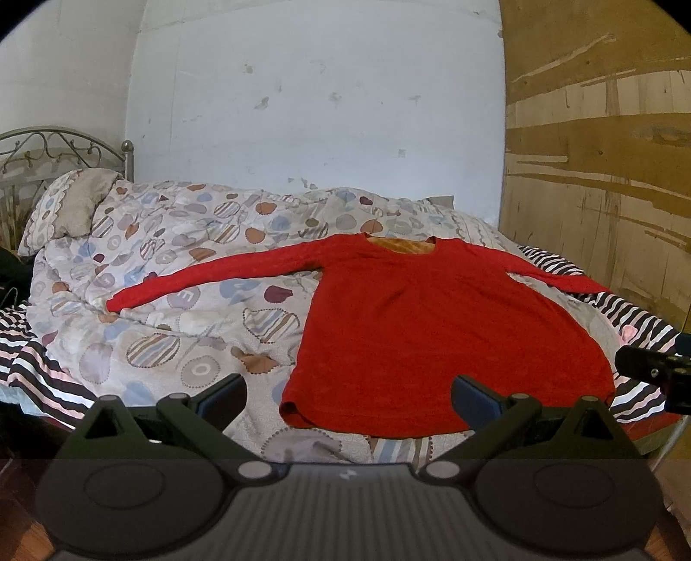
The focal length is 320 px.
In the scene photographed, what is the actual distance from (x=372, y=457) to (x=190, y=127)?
1.993 meters

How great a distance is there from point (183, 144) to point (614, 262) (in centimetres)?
219.2

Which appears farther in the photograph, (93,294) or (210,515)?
(93,294)

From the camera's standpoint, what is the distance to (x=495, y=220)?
1.715 m

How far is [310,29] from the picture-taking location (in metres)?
1.331

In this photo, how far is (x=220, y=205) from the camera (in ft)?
2.853

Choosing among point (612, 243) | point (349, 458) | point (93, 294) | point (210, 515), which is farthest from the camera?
point (612, 243)

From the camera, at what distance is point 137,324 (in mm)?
414

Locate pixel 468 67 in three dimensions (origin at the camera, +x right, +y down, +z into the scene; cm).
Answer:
(68.1, -133.6, 138.4)

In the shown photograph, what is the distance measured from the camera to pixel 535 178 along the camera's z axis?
1.271 metres

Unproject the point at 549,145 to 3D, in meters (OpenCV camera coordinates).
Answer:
(0.895, -0.690, 1.103)

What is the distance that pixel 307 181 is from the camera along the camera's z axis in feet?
5.502

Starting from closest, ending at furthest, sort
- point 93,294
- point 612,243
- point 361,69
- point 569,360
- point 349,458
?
point 349,458
point 569,360
point 93,294
point 612,243
point 361,69

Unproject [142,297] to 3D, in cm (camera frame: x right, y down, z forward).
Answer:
(-36.9, -0.4, 48.7)

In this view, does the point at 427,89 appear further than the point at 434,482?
Yes

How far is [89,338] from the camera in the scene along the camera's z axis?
0.369 meters

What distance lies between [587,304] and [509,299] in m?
0.213

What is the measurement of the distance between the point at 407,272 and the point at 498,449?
50.3 centimetres

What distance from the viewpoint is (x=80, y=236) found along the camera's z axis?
677 millimetres

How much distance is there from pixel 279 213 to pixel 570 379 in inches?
30.06

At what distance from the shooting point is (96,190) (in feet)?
2.501

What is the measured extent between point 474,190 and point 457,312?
4.929 ft

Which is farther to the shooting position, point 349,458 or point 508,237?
point 508,237
